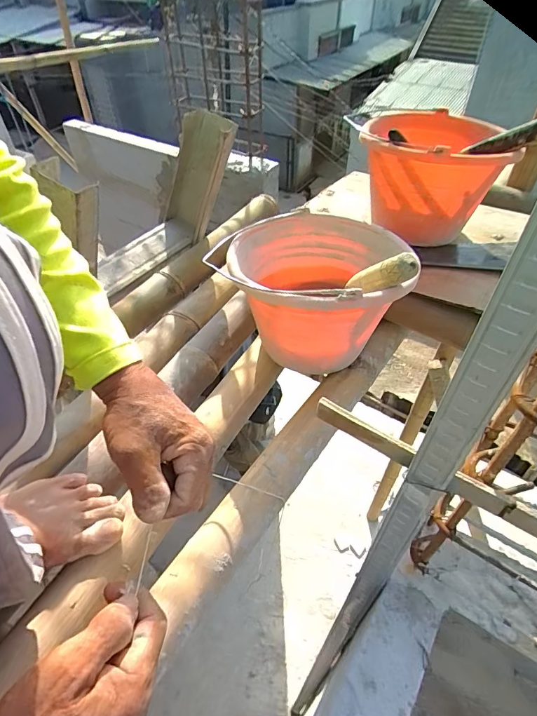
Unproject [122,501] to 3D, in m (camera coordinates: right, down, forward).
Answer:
(-0.166, 0.163, 0.462)

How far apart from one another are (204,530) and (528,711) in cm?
53.2

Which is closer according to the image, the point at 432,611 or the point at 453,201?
the point at 432,611

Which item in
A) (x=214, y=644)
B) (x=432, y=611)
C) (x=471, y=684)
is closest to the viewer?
(x=432, y=611)

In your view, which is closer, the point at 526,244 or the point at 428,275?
the point at 526,244

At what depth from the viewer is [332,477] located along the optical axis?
2.361m

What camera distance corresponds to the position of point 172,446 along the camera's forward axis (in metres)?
0.292

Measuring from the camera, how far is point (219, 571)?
422 millimetres

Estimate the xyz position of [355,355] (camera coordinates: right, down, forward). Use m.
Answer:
(0.129, -0.003, 0.595)

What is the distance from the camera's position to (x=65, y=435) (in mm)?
530

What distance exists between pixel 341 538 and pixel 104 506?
6.597 feet

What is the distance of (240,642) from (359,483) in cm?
99.5

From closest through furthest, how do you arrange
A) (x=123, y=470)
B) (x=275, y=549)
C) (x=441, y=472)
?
(x=123, y=470), (x=441, y=472), (x=275, y=549)

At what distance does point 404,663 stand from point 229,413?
0.366 m

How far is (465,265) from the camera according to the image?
25.07 inches

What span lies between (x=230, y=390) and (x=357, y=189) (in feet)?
1.870

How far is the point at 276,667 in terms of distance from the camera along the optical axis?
1813 millimetres

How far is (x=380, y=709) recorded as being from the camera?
0.446 m

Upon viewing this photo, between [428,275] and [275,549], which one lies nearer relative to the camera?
[428,275]

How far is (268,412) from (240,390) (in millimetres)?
1116

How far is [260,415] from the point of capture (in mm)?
1692

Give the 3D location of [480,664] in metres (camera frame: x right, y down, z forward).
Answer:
(0.290, 0.419, 0.549)

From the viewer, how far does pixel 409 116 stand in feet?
2.223
